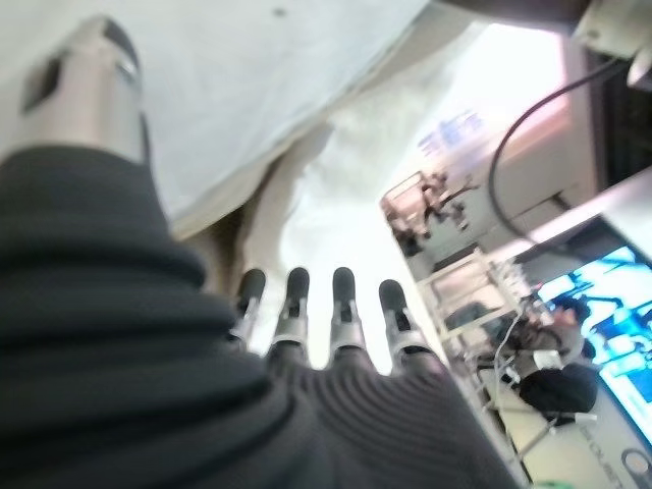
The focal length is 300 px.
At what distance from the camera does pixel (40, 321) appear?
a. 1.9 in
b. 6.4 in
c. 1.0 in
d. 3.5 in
a. 1.9 in
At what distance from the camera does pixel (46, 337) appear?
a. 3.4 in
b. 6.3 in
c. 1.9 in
c. 1.9 in
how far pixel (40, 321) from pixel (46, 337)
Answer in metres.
0.003 m
